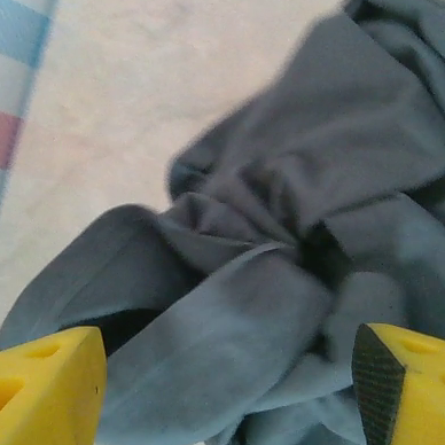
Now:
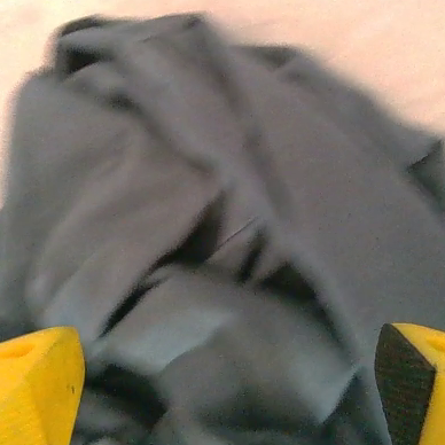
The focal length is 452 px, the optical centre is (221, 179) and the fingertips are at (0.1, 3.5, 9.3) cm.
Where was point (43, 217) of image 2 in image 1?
[294, 123]
